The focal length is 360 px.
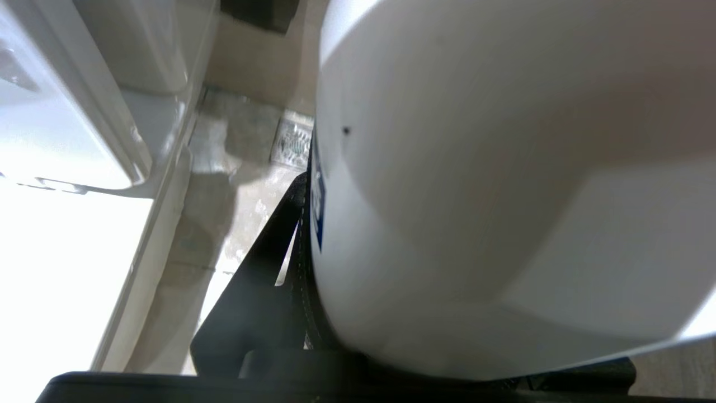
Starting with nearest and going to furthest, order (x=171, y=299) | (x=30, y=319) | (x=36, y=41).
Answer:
(x=36, y=41), (x=30, y=319), (x=171, y=299)

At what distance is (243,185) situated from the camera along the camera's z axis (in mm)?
730

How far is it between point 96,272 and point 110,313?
0.033 meters

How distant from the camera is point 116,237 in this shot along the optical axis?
283 mm

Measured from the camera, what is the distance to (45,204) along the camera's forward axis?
0.891ft

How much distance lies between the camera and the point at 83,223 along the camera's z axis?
0.278 metres

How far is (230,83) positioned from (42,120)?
58.3 cm

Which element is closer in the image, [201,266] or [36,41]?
[36,41]

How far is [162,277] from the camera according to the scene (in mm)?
639

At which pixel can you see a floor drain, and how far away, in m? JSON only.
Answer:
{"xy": [291, 143], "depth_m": 0.784}

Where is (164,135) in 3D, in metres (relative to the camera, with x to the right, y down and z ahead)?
(-0.172, -0.060, 0.312)

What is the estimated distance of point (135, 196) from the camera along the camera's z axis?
292mm

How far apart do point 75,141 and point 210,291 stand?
51.4 centimetres

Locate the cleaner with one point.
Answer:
[503,251]

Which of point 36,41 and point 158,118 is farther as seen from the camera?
point 158,118

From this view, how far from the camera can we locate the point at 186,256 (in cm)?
66.2

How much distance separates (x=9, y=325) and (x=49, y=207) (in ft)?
0.284

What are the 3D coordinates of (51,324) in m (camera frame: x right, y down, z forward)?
(-0.227, 0.088, 0.259)

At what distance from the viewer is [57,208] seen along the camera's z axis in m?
0.273
